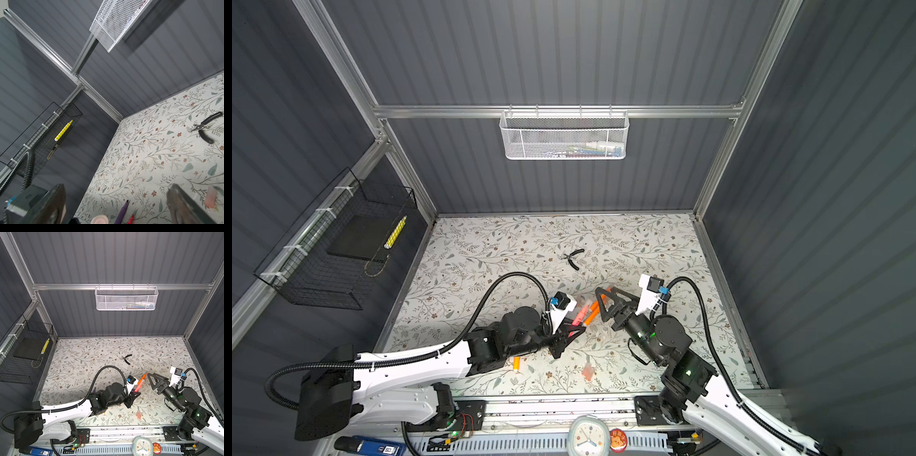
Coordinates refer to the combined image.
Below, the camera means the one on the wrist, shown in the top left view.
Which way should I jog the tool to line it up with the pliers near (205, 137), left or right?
Right
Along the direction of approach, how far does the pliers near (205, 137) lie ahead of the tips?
Approx. 23.9 cm
